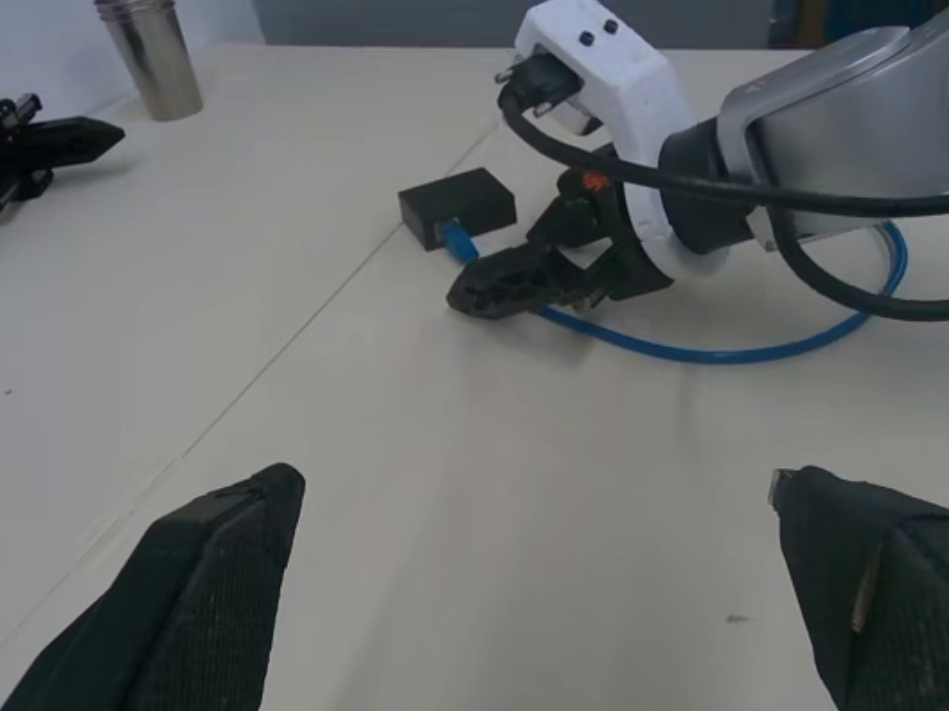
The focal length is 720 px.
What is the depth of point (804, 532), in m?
0.093
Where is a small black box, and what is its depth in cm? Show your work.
Pixel: (475, 200)
Endpoints: (406, 224), (509, 191)
Size in pixels = sqrt((509 - 406)^2 + (224 - 191)^2) = 108 px
Actual size ≈ 6.0 cm
Distance from the camera = focal length * actual size / size in pixels = 720 * 6.0 / 108 = 40.0 cm
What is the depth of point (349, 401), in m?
0.309
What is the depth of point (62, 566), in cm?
26.0
